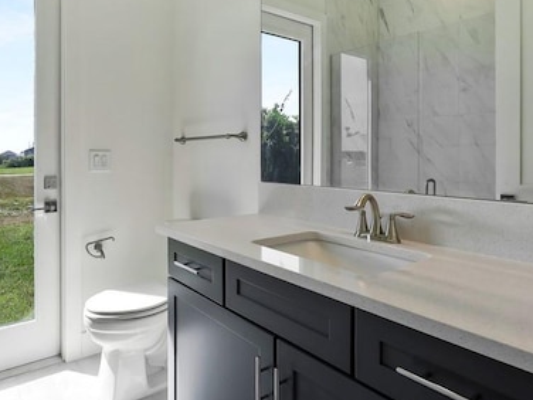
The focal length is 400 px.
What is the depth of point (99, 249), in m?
2.207
